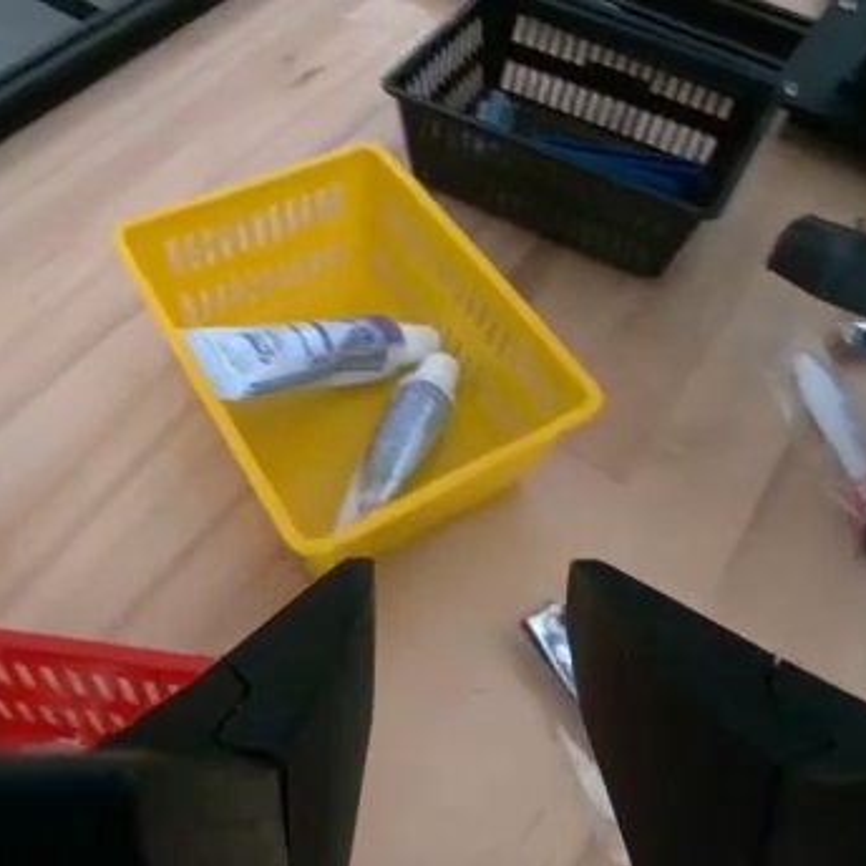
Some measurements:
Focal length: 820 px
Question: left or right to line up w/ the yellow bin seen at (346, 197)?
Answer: Left.

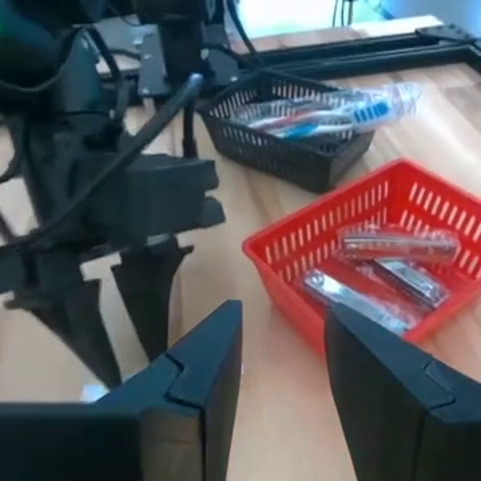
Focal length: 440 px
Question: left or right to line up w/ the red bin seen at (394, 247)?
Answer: Right.

